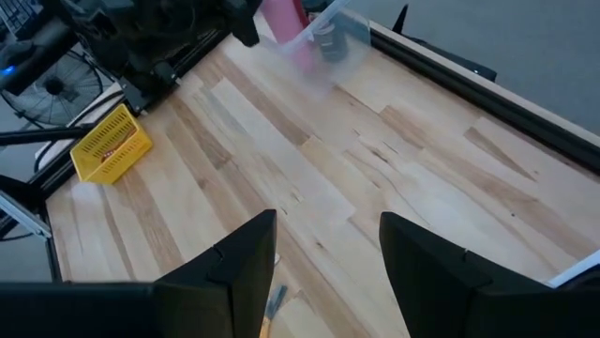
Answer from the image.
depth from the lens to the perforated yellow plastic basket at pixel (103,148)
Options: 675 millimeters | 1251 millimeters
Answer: 675 millimeters
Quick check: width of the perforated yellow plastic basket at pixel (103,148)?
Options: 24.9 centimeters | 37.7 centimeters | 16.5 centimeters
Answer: 16.5 centimeters
